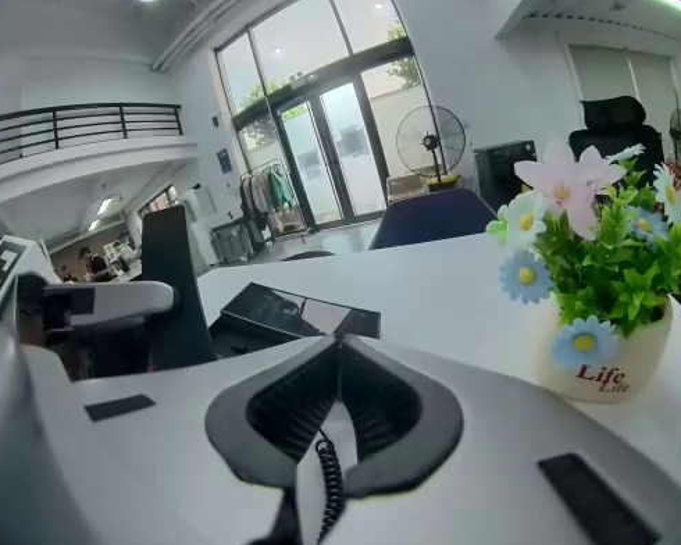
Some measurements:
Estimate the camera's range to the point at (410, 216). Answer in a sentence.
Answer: The distance from the camera to the point at (410, 216) is 597 mm.
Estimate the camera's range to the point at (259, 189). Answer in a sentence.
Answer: The distance from the camera to the point at (259, 189) is 3178 mm.
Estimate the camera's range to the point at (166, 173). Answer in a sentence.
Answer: The distance from the camera to the point at (166, 173) is 3826 mm.
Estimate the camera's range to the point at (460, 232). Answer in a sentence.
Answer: The distance from the camera to the point at (460, 232) is 537 mm.
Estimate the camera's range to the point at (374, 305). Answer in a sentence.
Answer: The distance from the camera to the point at (374, 305) is 330 mm.
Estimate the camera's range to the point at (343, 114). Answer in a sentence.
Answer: The distance from the camera to the point at (343, 114) is 2726 mm.
